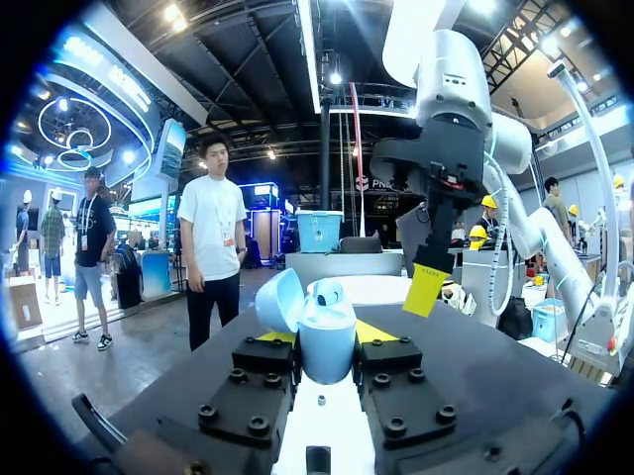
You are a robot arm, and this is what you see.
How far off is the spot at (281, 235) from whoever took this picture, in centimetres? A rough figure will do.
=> Roughly 538 cm.
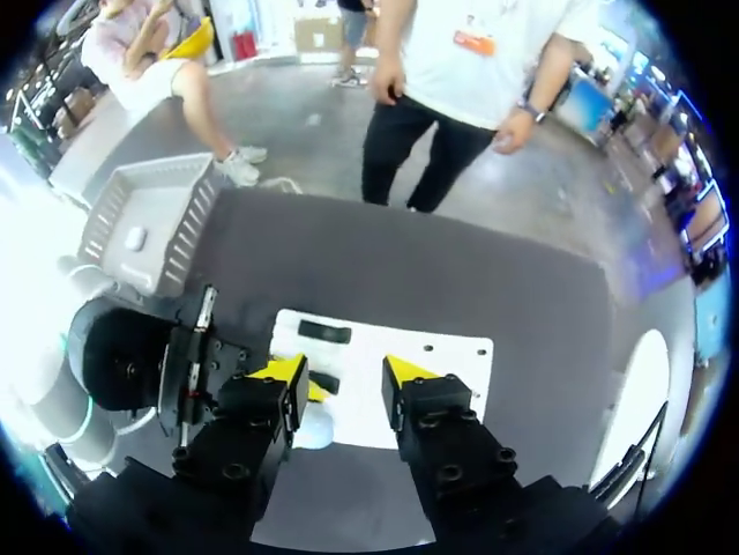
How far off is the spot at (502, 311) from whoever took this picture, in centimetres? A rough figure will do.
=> Roughly 31 cm.
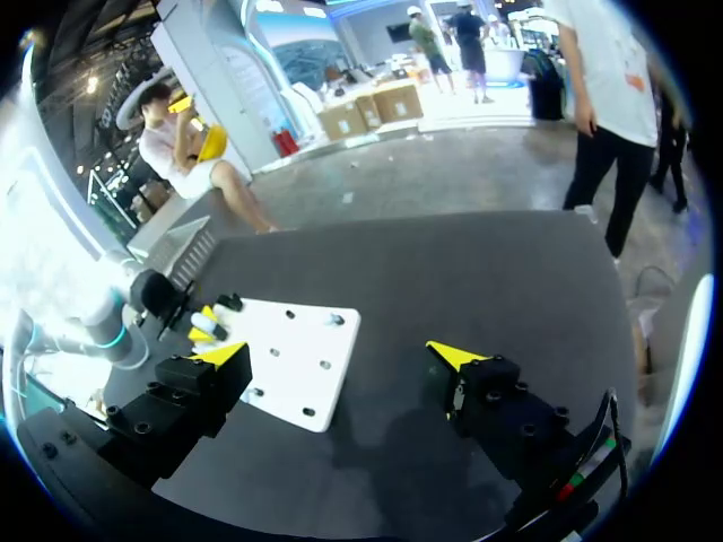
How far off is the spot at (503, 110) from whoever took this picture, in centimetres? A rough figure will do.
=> Roughly 189 cm.
